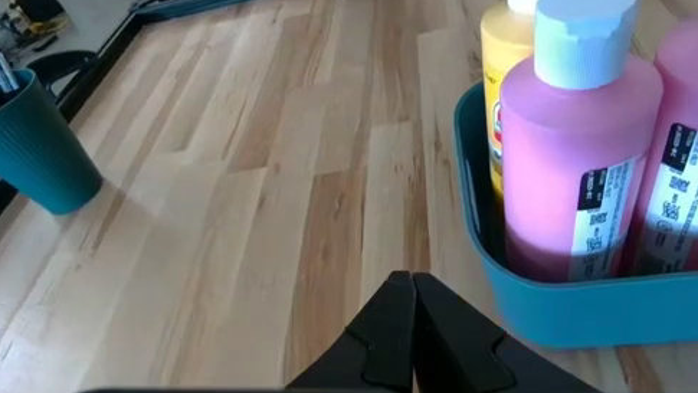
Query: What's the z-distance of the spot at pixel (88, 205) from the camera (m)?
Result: 0.428 m.
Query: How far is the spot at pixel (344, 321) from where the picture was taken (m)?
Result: Its depth is about 0.271 m.
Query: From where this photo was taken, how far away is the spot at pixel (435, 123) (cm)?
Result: Looks like 37.7 cm.
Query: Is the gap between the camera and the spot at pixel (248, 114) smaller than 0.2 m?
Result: No.
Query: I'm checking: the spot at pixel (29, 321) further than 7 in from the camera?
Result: Yes.
